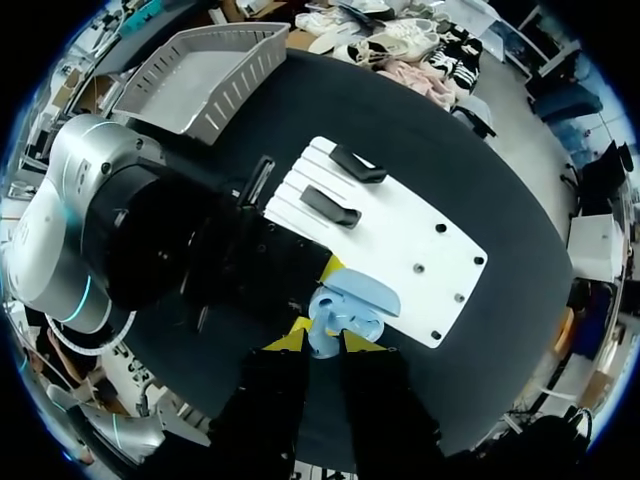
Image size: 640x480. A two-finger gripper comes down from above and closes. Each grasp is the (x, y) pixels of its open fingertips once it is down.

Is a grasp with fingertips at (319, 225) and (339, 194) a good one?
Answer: Yes

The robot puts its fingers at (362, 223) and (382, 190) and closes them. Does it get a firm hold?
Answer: No

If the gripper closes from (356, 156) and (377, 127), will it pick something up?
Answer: No

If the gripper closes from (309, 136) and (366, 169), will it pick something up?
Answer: No

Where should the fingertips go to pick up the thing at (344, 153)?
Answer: [[346, 183], [365, 157]]

